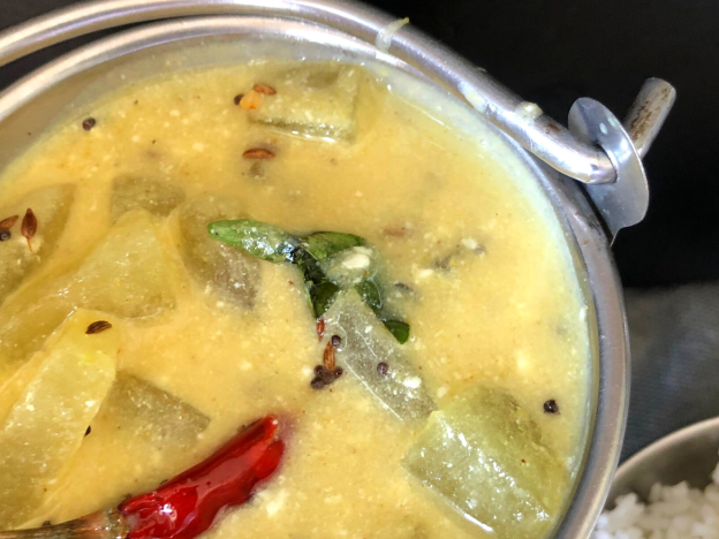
Set the gripper width for the green herb in curry located at [318, 264]: how wide is it?

13 mm

Need the green herb in curry located at [318, 264]'s length.
A) 39 mm
B) 70 mm
C) 125 mm
D) 21 mm

A)

